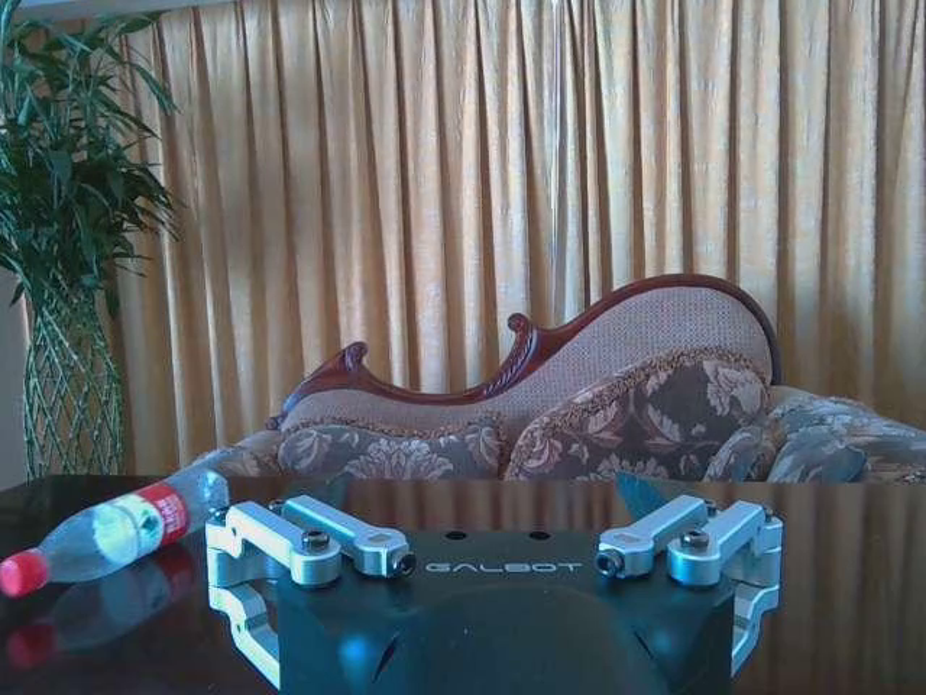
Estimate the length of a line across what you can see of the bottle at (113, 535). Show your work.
Actual size ≈ 6.1 cm
Edge pixels: (98, 504), (127, 564)
Size in pixels = √((127 - 98)² + (564 - 504)²) = 67 px
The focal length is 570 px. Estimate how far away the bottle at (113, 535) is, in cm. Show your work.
Depth = focal length × actual size / size in pixels = 570 × 6.1 / 67 = 51.9 cm
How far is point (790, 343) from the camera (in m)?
2.278
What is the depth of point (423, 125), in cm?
237.4
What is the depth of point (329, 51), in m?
2.400
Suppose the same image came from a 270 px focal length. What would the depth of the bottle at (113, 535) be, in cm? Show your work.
Depth = focal length × actual size / size in pixels = 270 × 6.1 / 67 = 24.6 cm
